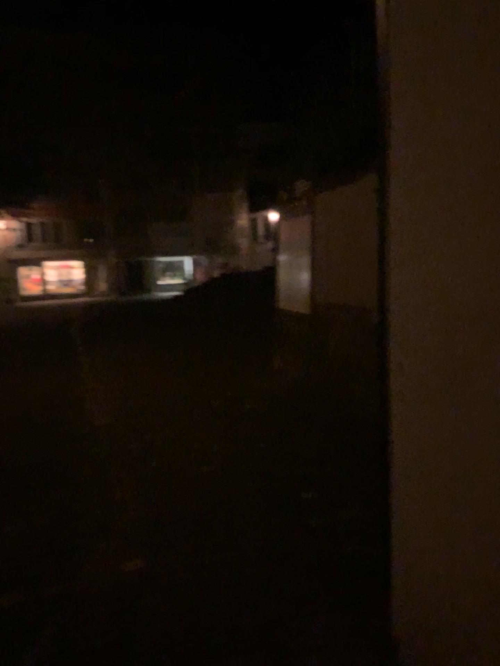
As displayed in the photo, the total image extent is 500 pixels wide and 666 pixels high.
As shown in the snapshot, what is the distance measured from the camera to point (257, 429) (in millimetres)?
4762

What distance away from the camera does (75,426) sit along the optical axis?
4934mm

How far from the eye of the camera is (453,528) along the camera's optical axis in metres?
1.43

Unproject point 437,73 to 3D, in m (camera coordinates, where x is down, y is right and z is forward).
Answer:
(-0.61, 0.46, 1.36)

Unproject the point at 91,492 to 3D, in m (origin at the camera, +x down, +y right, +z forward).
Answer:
(1.06, -1.01, 3.60)

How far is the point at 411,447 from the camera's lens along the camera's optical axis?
1612mm

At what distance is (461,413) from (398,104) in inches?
33.4

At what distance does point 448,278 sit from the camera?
4.51 ft

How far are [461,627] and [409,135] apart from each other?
129 cm

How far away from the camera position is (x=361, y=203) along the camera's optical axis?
4.49m

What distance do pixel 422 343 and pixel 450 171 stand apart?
448 mm

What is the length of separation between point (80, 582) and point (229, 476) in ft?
4.42

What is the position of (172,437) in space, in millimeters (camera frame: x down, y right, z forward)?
(915, -632, 4609)

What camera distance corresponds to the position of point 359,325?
4.60 m

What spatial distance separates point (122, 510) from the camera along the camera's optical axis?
131 inches

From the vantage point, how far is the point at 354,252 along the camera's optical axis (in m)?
4.74
